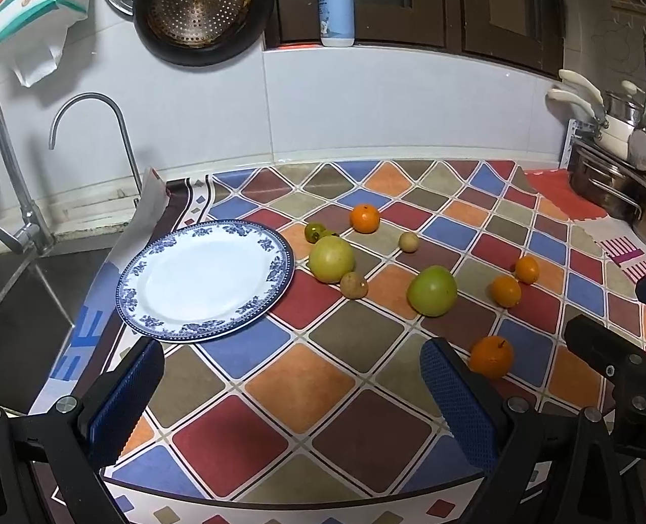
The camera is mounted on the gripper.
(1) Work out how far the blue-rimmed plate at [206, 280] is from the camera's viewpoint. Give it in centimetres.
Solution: 34.8cm
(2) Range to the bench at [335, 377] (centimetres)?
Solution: 25.2cm
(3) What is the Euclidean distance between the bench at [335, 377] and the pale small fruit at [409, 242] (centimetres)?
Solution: 20.1cm
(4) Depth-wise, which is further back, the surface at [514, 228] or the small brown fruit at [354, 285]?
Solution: The surface at [514, 228]
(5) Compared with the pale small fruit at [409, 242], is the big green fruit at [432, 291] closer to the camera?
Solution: Yes
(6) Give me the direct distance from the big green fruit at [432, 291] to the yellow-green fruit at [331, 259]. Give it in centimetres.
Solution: 10.9cm
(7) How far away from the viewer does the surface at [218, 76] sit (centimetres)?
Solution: 42.7cm
